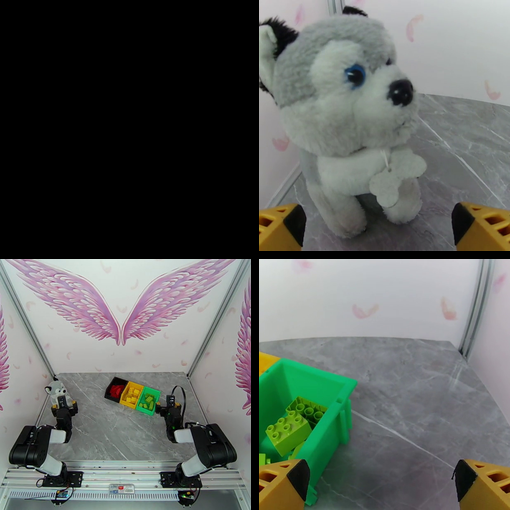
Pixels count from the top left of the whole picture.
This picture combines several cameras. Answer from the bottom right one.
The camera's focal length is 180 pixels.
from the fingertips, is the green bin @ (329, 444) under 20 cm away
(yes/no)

yes

